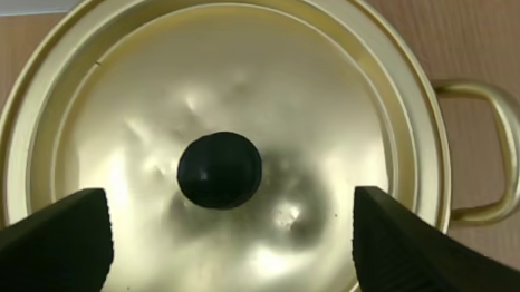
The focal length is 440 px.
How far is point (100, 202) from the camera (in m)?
0.115
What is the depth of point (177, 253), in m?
0.160
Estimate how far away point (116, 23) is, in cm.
16.8
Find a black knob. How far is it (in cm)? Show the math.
Location: (220, 169)
Edge pixels: (177, 170), (261, 170)
Size in pixels = 261 - 177 = 84 px
Actual size ≈ 3.0 cm
Distance from the camera = focal length * actual size / size in pixels = 440 * 3.0 / 84 = 15.7 cm
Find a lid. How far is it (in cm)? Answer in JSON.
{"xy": [249, 96], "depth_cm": 16.7}
